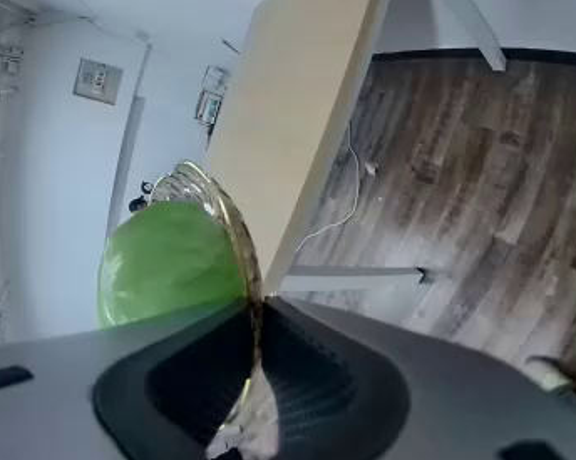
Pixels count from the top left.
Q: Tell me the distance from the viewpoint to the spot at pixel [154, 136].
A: 2.86 meters
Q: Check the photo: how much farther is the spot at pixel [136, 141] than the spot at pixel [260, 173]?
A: 2.09 meters
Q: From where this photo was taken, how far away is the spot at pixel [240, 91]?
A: 0.99 meters
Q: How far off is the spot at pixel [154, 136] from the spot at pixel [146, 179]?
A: 0.64 meters
